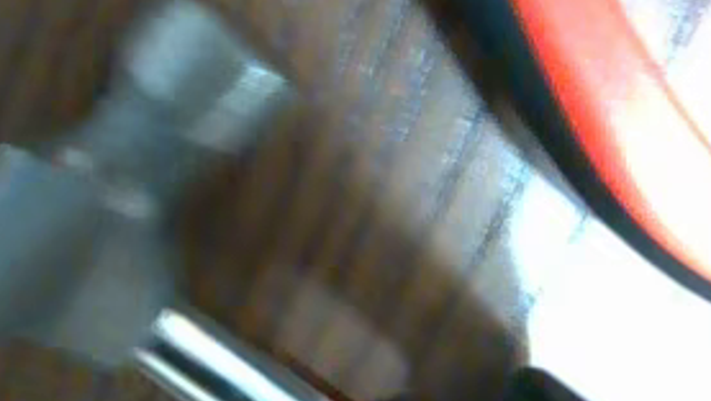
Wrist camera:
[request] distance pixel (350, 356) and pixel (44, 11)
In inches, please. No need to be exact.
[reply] 2 inches
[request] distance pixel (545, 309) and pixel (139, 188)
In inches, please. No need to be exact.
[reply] 2 inches
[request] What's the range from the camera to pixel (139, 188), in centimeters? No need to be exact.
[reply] 8 centimeters
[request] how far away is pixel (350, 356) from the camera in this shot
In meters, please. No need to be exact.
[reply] 0.10 meters
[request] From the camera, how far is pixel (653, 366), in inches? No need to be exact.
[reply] 4 inches
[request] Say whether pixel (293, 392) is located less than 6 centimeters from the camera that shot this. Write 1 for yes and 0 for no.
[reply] 0
